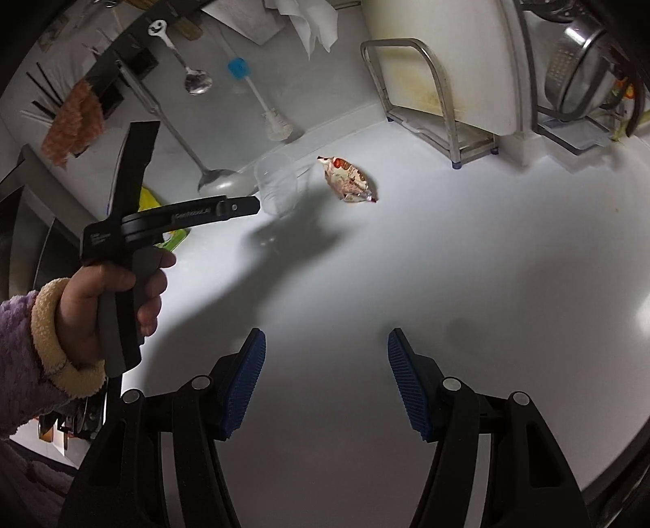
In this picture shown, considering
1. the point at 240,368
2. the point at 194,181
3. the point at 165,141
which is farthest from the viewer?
the point at 194,181

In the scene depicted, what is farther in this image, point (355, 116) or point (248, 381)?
point (355, 116)

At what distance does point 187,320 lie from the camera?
1.076 ft

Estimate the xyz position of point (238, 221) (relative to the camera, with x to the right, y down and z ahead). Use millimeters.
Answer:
(-154, -96, 409)

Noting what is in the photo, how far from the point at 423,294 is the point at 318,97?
1.249 ft

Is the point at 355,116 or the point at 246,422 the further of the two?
the point at 355,116

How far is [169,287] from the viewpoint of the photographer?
0.408 metres

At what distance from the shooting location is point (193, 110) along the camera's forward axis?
31.5cm

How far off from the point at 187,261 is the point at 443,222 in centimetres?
42.9

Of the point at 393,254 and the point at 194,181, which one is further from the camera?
the point at 194,181

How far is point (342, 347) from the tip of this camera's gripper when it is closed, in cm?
8.6

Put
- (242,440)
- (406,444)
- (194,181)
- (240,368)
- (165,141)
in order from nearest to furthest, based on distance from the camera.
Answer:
1. (240,368)
2. (406,444)
3. (242,440)
4. (165,141)
5. (194,181)

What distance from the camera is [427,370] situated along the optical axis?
8.5 centimetres

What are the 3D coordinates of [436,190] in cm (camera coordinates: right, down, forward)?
(12.8, -10.1, 26.0)

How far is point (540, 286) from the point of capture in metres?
0.155

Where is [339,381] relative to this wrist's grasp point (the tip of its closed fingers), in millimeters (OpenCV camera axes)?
(10, 50, 65)

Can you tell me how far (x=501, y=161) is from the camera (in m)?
0.239

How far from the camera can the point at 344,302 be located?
234 millimetres

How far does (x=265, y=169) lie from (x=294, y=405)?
361 millimetres

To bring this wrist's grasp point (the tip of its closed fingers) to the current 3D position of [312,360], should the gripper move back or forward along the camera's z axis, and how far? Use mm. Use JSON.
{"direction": "forward", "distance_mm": 86}

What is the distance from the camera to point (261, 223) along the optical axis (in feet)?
1.215

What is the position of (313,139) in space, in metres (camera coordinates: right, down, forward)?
(-0.025, -0.257, 0.417)

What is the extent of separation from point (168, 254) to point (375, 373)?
8.45 inches

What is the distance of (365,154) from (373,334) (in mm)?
288

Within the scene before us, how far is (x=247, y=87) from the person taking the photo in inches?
12.34

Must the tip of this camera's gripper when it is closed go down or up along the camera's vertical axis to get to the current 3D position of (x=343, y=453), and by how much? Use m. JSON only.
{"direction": "down", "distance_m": 0.101}

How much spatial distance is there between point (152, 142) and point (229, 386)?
0.187 m
